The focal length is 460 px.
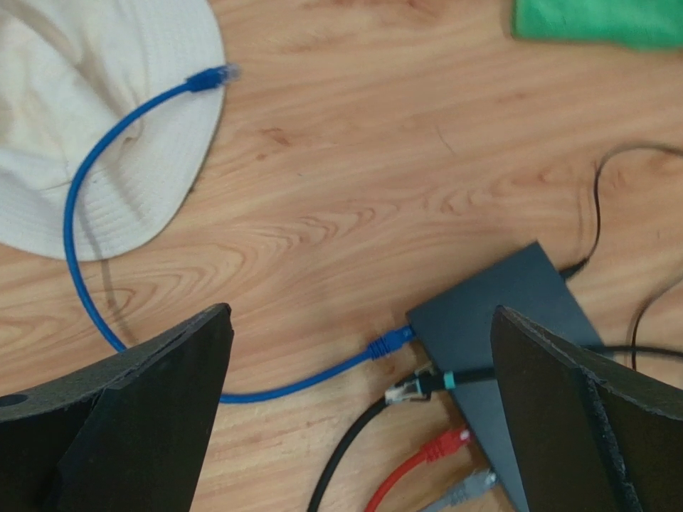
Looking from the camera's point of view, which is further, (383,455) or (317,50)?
(317,50)

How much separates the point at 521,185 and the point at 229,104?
0.769 feet

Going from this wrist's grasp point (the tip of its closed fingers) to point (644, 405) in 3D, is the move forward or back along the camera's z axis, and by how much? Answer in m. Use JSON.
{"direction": "back", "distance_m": 0.078}

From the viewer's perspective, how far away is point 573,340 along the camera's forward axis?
28.0 cm

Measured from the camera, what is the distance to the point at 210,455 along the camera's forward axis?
31.2cm

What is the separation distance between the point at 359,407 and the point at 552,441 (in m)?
0.222

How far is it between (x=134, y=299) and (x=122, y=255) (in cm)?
3.5

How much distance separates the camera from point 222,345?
140 millimetres

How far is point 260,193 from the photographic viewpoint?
0.352 m

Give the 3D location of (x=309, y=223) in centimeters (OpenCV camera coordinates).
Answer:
(-2.3, -2.4, 34.3)

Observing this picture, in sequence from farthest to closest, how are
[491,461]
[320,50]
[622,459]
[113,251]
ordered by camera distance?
[320,50]
[113,251]
[491,461]
[622,459]

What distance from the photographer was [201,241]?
34.8 cm

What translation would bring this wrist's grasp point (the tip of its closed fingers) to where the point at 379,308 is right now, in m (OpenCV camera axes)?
(0.021, 0.016, 0.174)

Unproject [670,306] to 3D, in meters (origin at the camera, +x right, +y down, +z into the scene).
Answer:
(0.225, 0.034, 0.302)

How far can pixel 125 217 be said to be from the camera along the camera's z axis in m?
0.343

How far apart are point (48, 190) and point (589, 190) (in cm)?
37.9

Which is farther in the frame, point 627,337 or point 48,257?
point 48,257

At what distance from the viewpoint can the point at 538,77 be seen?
0.351 metres

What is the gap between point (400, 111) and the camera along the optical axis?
356 millimetres

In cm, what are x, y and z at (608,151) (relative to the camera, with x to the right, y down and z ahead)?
(19.8, -7.7, 33.1)

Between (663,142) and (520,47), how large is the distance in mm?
130

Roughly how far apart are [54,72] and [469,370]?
352mm

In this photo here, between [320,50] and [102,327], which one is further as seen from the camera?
[320,50]

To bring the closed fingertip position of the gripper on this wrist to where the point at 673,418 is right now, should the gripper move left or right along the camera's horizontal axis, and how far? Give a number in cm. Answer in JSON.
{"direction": "right", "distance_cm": 4.1}

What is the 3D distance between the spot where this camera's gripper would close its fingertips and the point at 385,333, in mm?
173

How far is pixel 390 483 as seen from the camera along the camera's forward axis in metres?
0.284

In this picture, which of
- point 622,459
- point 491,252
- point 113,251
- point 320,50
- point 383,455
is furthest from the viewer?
point 320,50
